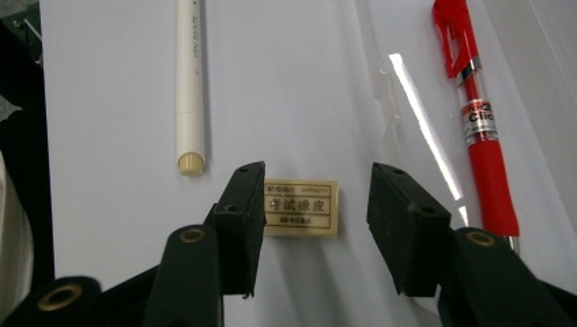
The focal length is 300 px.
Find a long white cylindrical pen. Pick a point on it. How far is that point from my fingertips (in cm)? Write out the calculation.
Where the fingertips would meet: at (311, 180), depth: about 11.2 cm
Long white cylindrical pen: at (191, 85), depth: about 14.6 cm
Forward = object depth - fingertip depth = 14.6 - 11.2 = 3.4 cm
Right of the fingertips: about -5.7 cm
Down from the fingertips: about -4.5 cm
Distance = sqrt(forward^2 + right^2 + down^2) = sqrt(3.4^2 + (-5.7)^2 + (-4.5)^2) = 8.0 cm
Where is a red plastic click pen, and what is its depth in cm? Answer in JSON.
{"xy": [479, 119], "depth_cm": 12.6}
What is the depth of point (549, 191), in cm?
12.5
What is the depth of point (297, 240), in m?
0.13
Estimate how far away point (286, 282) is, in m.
0.12
